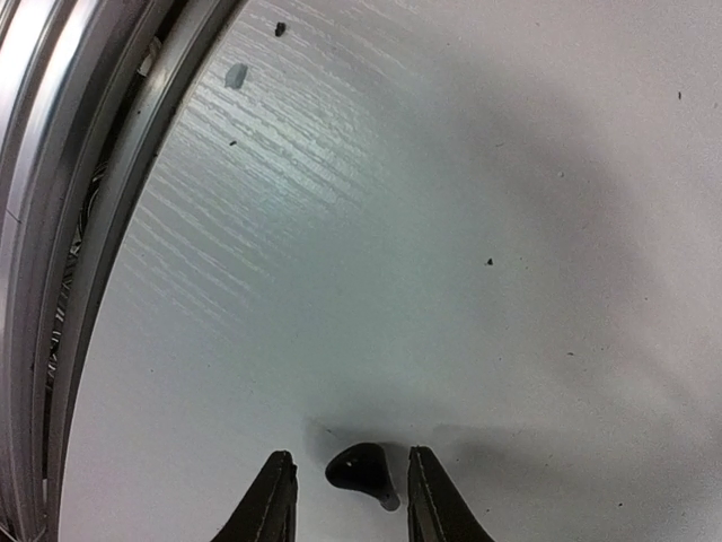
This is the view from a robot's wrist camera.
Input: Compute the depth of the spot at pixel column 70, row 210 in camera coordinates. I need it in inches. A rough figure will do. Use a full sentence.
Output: In this image, the depth of the spot at pixel column 70, row 210 is roughly 4 inches.
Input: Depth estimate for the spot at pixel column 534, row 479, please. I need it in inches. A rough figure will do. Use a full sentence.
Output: The estimated depth of the spot at pixel column 534, row 479 from the camera is 4 inches.
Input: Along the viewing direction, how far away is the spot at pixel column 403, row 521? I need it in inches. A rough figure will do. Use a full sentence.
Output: The estimated depth of the spot at pixel column 403, row 521 from the camera is 4 inches.
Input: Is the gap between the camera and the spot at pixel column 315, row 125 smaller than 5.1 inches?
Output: yes
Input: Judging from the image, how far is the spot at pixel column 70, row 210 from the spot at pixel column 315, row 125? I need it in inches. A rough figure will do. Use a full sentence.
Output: The direct distance between the spot at pixel column 70, row 210 and the spot at pixel column 315, row 125 works out to 3 inches.
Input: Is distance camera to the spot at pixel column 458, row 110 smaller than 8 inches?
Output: yes
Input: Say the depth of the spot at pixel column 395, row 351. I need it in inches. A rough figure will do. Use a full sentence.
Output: In camera coordinates, the spot at pixel column 395, row 351 has a depth of 4 inches.
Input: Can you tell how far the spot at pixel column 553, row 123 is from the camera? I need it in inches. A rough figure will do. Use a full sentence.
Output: Looking through the camera, the spot at pixel column 553, row 123 is about 3 inches away.
